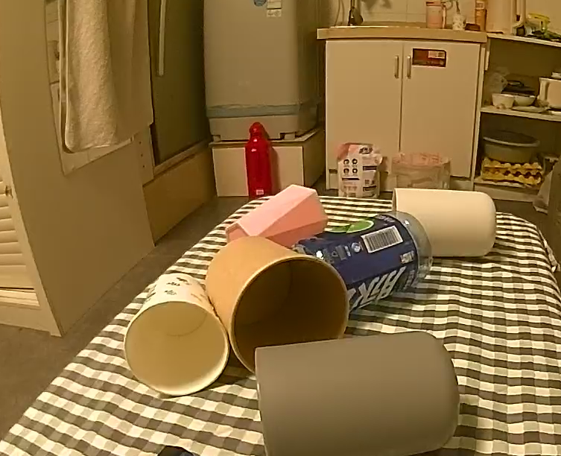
- How far away does the spot at (x=233, y=74) sit from the point where this was shot?
- The camera depth at the spot at (x=233, y=74) is 2.1 meters.
- Which of the spot at (x=469, y=139) and the spot at (x=255, y=450) is the camera farther from?
- Comparing the spot at (x=469, y=139) with the spot at (x=255, y=450), the object at greater depth is the spot at (x=469, y=139).
- How far into the scene is the spot at (x=246, y=254), counting from the camera?
- The camera depth at the spot at (x=246, y=254) is 0.3 meters.
- Who is nearer to the camera, the spot at (x=118, y=274) or the spot at (x=495, y=399)?
- Measured from the camera, the closer of the spot at (x=118, y=274) and the spot at (x=495, y=399) is the spot at (x=495, y=399).
- Work out how far the spot at (x=102, y=74) is from the camera's viewpoint.
- The spot at (x=102, y=74) lies at roughly 1.3 meters from the camera.
- need distance the spot at (x=469, y=139) to the spot at (x=246, y=254)
- Going straight from the spot at (x=469, y=139) to the spot at (x=246, y=254) covers 1.9 meters.
- Report the point-to-point distance between the spot at (x=118, y=274) and the spot at (x=255, y=450).
- The estimated distance from the spot at (x=255, y=450) to the spot at (x=118, y=274) is 1.5 meters.
